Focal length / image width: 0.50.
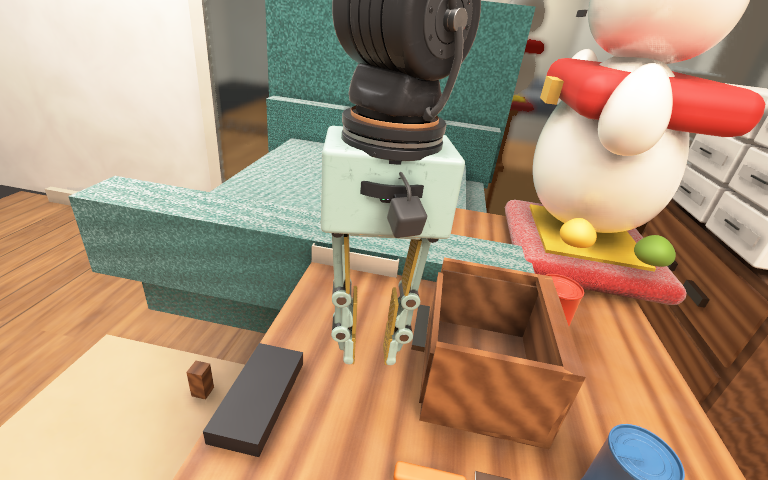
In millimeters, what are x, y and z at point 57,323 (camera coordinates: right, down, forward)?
(-1250, 320, 1514)

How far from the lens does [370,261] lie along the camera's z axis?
0.71 m

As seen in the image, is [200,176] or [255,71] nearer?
[255,71]

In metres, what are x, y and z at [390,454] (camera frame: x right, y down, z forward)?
(0.007, 0.232, 0.428)

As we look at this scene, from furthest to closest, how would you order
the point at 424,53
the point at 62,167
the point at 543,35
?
the point at 62,167 → the point at 543,35 → the point at 424,53

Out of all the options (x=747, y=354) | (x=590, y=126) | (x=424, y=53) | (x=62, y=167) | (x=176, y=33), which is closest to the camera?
(x=424, y=53)

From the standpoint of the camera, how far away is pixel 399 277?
0.72 m

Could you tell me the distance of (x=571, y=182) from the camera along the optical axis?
0.69 metres

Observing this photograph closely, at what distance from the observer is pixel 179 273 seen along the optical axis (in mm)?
820

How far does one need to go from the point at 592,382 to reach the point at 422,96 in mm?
470

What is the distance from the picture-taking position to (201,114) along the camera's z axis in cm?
198.5

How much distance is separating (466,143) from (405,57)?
1261 mm

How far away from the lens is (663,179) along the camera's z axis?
643 mm

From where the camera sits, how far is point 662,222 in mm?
1470

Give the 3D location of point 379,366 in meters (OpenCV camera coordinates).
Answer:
(-0.006, 0.171, 0.533)

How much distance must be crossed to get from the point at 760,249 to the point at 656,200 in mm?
576

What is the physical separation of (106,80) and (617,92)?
7.597 feet

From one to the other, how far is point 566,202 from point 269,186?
80.2cm

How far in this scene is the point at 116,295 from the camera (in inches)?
66.25

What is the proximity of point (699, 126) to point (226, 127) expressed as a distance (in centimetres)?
178.1

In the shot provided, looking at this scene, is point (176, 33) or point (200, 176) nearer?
point (176, 33)

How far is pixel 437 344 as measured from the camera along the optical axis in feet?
1.35

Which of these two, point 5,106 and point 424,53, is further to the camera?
point 5,106
